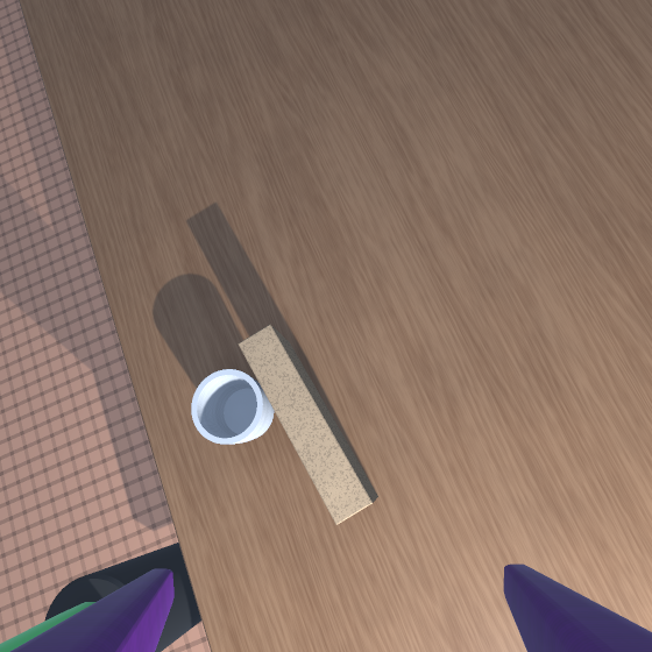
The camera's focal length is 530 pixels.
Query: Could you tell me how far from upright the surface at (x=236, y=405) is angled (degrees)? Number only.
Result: 90
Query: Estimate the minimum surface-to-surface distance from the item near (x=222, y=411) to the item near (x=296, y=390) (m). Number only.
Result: 0.005
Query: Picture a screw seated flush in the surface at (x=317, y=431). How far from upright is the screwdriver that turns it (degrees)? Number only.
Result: 0
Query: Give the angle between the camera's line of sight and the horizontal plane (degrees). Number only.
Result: 73
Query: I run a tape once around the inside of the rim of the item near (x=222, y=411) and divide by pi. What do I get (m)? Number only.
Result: 0.051
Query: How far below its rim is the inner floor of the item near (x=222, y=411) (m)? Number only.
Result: 0.052
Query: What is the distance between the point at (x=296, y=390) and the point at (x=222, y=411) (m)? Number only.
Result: 0.105
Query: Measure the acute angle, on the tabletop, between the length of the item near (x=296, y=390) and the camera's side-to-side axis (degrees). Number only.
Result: 60
